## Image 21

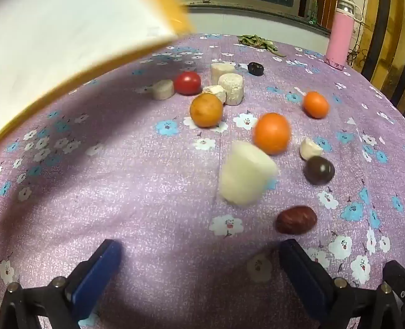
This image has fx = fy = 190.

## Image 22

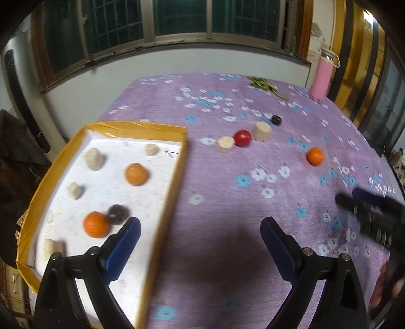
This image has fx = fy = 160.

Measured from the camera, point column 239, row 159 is 9.8 inches away.
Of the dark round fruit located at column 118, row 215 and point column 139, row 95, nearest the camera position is the dark round fruit located at column 118, row 215.
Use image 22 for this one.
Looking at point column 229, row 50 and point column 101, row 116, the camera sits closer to point column 101, row 116.
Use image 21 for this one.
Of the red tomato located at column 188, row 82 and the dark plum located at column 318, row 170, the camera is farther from the red tomato.
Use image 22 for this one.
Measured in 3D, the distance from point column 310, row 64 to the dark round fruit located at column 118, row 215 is 65.1 inches.
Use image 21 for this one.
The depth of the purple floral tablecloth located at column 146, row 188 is 5.3 inches.
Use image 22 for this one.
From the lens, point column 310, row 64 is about 33.8 inches away.
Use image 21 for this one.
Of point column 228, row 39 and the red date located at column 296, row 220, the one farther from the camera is point column 228, row 39.
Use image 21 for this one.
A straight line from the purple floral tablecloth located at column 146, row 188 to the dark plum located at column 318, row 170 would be 5.2 inches long.
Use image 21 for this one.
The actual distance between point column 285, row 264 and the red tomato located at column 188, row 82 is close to 8.2 inches.
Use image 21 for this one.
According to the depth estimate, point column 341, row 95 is 10.8 inches from the camera.
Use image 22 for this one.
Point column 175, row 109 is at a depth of 14.0 inches.
